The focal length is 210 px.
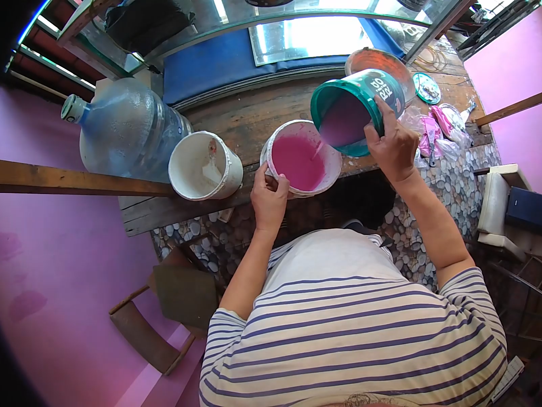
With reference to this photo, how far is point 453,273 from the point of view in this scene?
0.264 m

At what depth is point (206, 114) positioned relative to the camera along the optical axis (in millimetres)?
692

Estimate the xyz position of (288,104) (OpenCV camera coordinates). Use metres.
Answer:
(0.055, -0.347, 0.670)

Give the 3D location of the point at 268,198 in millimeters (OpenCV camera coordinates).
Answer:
(-5, -9, 412)

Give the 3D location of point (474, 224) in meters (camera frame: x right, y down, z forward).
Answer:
(1.850, 0.201, 1.215)

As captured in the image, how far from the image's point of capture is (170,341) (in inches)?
35.25

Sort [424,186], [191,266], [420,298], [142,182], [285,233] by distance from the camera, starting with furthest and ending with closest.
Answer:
[285,233] > [191,266] > [142,182] > [424,186] > [420,298]

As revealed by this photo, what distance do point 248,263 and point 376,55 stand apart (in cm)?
74.5

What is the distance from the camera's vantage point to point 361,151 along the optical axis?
405 millimetres

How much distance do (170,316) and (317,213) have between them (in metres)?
1.162

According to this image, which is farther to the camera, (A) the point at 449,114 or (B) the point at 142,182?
(A) the point at 449,114

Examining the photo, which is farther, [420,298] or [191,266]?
[191,266]

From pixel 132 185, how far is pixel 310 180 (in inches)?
20.53

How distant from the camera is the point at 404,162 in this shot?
292mm

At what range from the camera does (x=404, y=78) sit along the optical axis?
505 mm

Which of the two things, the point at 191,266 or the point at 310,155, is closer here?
the point at 310,155

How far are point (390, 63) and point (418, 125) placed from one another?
24.5 cm

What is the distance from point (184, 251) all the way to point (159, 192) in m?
0.506

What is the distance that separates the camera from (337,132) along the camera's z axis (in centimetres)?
43.5

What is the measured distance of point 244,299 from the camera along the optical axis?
38.7 cm

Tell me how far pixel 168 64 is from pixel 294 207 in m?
1.118

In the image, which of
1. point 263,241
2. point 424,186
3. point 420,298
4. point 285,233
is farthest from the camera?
point 285,233

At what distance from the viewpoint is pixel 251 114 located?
2.229 ft
